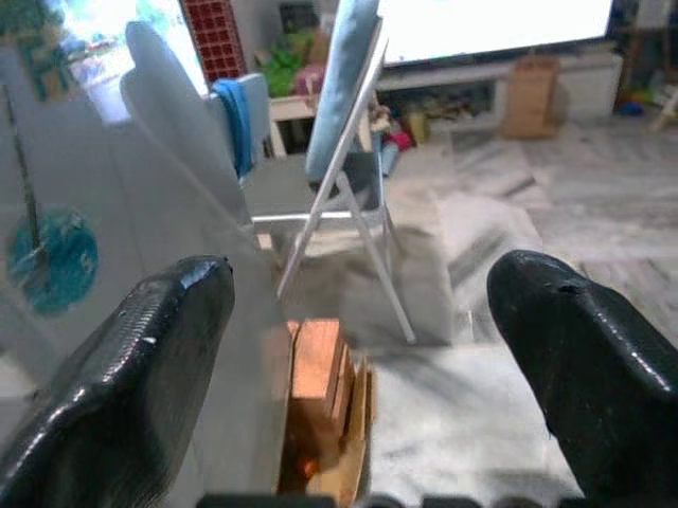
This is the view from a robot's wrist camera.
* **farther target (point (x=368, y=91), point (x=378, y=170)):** point (x=378, y=170)
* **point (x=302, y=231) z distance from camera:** 980 millimeters
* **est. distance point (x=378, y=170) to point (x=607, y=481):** 1087 millimeters
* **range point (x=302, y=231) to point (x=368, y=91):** 341 millimeters
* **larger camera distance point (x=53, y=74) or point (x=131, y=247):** point (x=131, y=247)
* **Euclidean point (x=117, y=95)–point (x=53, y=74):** 89 millimeters
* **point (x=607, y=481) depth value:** 67 millimeters
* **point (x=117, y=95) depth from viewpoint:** 412 millimeters
